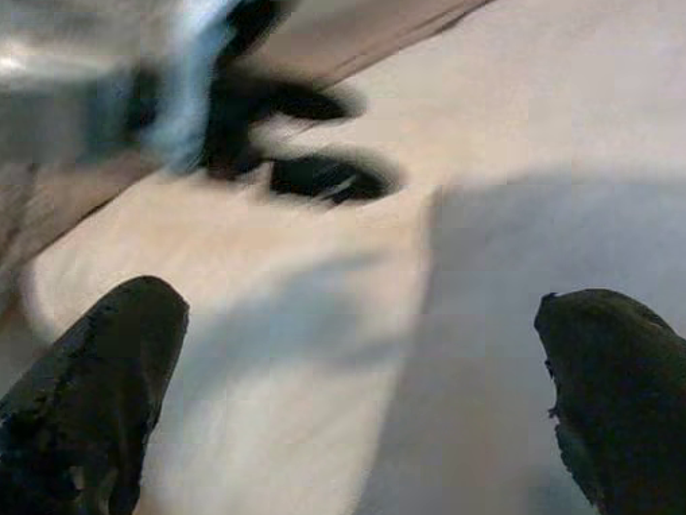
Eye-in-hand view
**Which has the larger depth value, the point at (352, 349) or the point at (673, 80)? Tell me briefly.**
The point at (673, 80), I'd say.

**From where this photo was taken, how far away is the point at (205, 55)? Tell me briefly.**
Around 232 mm.

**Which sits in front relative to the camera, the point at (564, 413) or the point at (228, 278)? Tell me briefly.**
The point at (564, 413) is closest.

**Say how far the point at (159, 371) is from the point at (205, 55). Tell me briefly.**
Close to 182 mm.

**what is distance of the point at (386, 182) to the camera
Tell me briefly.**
The camera is 278 mm from the point at (386, 182).

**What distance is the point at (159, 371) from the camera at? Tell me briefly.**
87 mm, roughly.

